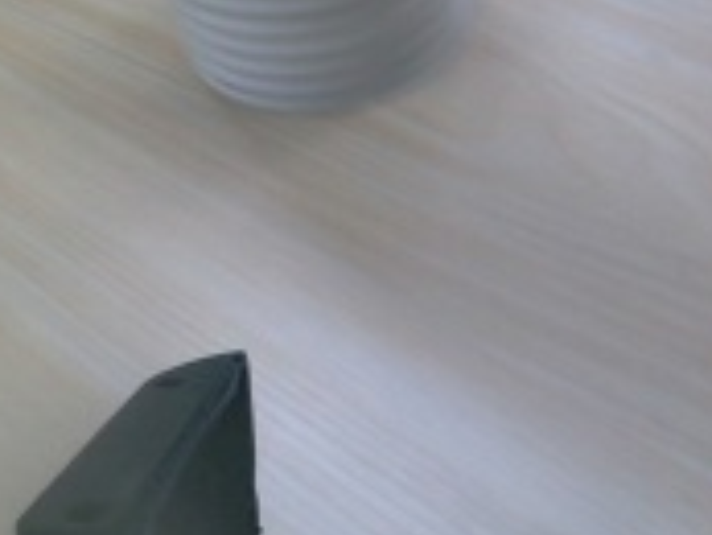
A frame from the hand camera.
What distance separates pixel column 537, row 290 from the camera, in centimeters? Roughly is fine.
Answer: 18 centimeters
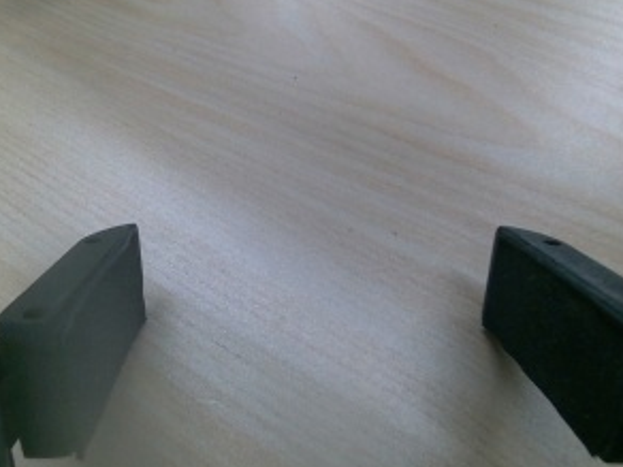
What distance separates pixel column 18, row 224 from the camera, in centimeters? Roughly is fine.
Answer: 11 centimeters
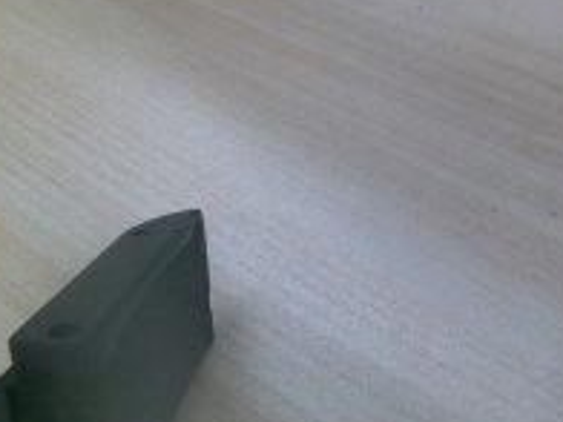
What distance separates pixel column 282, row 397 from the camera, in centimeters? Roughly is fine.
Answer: 10 centimeters
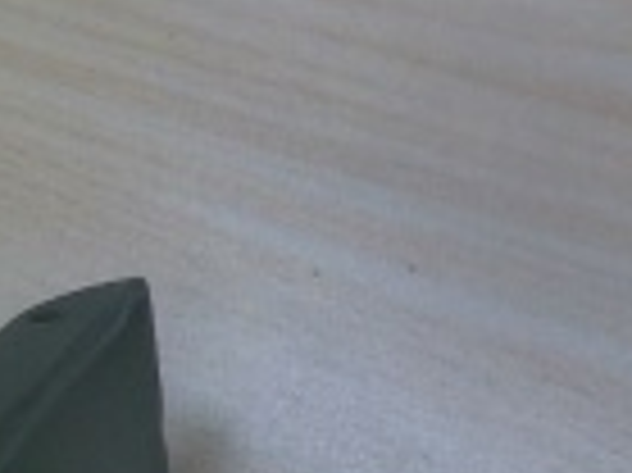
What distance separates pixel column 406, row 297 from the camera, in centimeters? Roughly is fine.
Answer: 11 centimeters
